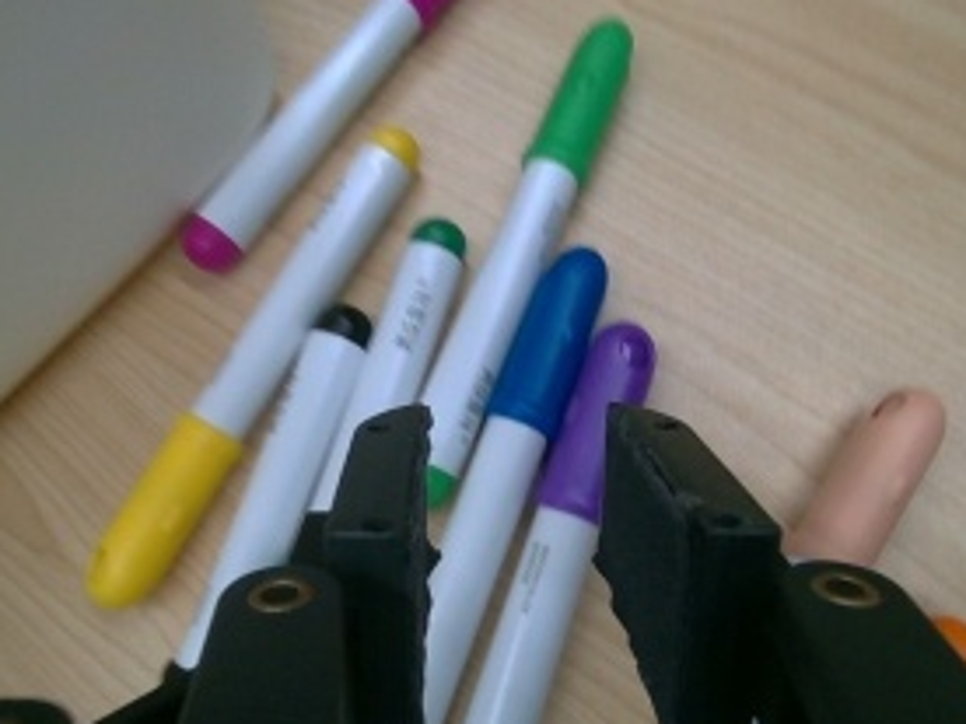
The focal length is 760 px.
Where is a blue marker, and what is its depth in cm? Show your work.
Position in the image: (547, 355)
Opposite edges: (449, 526), (505, 547)
Span in pixels = √((505 - 449)² + (547 - 526)²) = 60 px
True span ≈ 1.3 cm
Distance = focal length · true span / span in pixels = 760 · 1.3 / 60 = 16.5 cm
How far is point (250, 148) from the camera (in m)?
0.196
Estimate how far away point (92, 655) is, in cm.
17.8
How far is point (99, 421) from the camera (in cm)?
19.3
